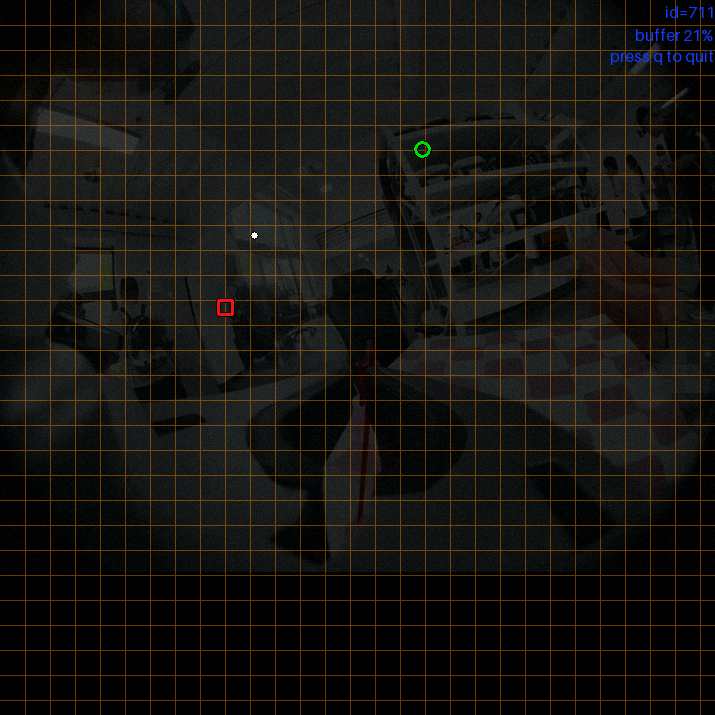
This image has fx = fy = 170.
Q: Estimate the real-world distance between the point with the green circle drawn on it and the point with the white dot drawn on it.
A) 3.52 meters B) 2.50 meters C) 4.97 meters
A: C)
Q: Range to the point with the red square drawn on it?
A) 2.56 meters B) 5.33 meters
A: A)
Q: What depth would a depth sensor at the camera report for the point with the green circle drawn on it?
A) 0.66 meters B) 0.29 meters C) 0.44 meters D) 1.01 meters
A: D)
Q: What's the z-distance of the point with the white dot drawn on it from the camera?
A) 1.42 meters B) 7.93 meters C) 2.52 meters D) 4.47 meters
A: D)
